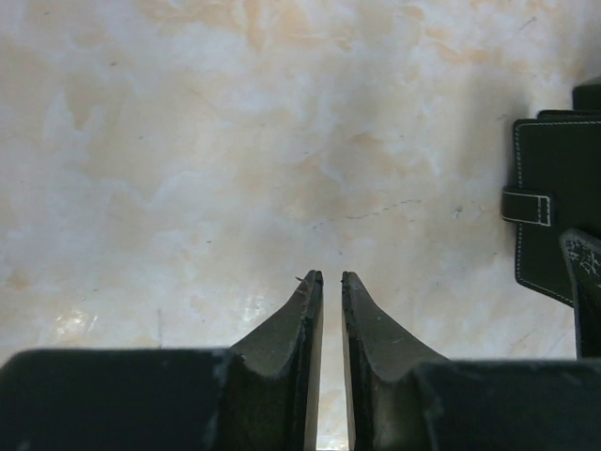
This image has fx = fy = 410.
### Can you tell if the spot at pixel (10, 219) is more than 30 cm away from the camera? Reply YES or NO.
NO

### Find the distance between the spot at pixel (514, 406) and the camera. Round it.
Roughly 3 cm.

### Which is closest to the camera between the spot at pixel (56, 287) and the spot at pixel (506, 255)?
The spot at pixel (56, 287).

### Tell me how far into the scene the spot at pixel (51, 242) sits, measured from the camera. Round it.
The depth is 17 cm.

